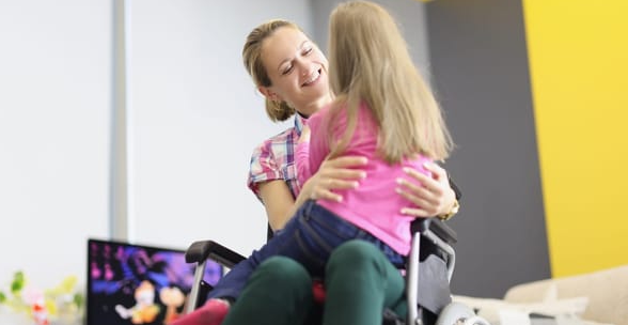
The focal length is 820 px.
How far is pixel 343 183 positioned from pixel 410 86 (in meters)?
0.24

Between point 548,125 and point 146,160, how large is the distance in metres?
1.93

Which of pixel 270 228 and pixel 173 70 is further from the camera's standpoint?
pixel 173 70

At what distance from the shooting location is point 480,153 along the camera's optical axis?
4252mm

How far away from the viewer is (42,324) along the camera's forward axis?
127 inches

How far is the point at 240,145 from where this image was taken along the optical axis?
4.20 meters

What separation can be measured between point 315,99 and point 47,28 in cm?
225

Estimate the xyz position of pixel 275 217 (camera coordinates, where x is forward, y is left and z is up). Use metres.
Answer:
(1.80, 0.09, -0.12)

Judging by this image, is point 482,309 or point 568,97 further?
point 568,97

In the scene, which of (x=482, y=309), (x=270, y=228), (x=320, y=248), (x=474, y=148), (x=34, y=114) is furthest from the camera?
(x=474, y=148)

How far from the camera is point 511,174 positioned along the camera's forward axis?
4087 millimetres

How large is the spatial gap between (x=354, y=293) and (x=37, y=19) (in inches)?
115

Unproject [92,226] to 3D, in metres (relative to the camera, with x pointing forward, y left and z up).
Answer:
(3.70, 1.00, -0.29)

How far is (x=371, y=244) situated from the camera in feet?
4.33

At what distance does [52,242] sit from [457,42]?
236cm

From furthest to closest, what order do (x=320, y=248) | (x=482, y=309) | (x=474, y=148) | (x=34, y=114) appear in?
1. (x=474, y=148)
2. (x=34, y=114)
3. (x=482, y=309)
4. (x=320, y=248)

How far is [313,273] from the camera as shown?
147 centimetres

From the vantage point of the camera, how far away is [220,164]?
13.5 feet

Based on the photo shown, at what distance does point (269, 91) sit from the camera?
197cm

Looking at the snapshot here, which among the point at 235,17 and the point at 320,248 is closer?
the point at 320,248

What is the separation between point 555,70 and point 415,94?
8.71ft

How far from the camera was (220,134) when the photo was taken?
13.6 feet

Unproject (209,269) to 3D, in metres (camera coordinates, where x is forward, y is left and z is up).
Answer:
(3.55, 0.45, -0.46)
